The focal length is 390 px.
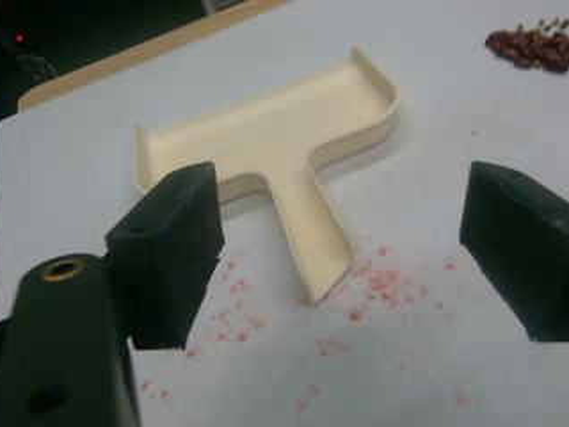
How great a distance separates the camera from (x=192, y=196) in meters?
0.091

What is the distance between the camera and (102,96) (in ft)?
1.184

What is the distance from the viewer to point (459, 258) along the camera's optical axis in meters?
0.176

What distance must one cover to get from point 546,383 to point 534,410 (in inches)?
0.46

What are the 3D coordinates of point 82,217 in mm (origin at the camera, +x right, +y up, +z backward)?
(-131, -3, -264)

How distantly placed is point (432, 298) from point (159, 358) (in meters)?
0.129

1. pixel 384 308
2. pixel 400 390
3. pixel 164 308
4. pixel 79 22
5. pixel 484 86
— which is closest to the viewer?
pixel 164 308

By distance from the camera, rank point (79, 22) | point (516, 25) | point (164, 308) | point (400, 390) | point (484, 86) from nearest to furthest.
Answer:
point (164, 308)
point (400, 390)
point (484, 86)
point (516, 25)
point (79, 22)

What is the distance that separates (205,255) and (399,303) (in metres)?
0.107

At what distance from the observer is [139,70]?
1.235ft

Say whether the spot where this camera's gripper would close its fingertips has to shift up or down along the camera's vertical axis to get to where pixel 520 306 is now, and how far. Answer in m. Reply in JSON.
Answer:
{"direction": "down", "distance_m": 0.026}

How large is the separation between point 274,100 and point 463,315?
8.07 inches

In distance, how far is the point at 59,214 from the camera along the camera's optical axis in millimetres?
271

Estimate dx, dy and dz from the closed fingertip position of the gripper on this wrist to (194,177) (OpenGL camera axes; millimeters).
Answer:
(-37, 5, 7)

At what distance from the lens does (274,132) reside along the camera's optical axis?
27.0 cm

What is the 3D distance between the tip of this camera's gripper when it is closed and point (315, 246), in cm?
9.8

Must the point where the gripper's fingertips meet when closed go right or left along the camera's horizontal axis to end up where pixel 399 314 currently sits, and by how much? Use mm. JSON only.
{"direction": "right", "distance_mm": 36}

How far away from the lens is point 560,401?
0.430ft

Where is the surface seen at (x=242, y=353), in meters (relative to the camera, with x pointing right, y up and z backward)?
(-0.018, -0.063, -0.176)

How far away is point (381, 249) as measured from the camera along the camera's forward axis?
7.48 inches

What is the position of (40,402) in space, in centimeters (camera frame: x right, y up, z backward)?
(-3.1, -2.5, -5.3)

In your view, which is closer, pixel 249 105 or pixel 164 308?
pixel 164 308

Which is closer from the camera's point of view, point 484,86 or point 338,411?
point 338,411

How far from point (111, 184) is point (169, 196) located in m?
0.212

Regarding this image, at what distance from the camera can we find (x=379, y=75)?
26.6cm

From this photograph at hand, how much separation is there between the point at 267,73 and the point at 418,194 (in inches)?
7.02

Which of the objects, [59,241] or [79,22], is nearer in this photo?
[59,241]
